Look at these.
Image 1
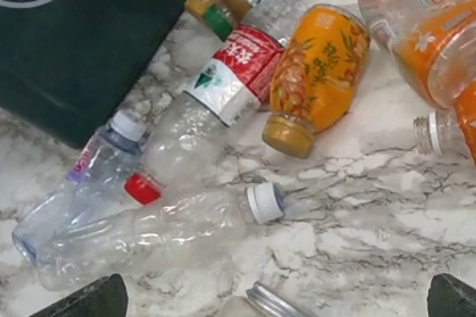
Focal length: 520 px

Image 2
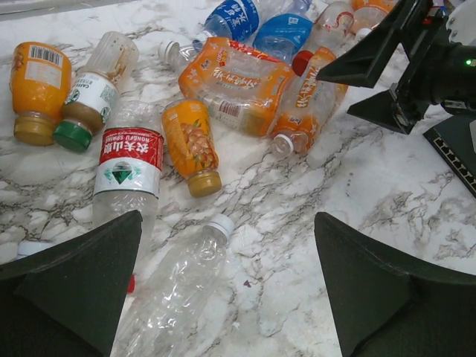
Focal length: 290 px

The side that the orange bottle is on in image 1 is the right.
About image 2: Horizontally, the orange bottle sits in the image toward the left.
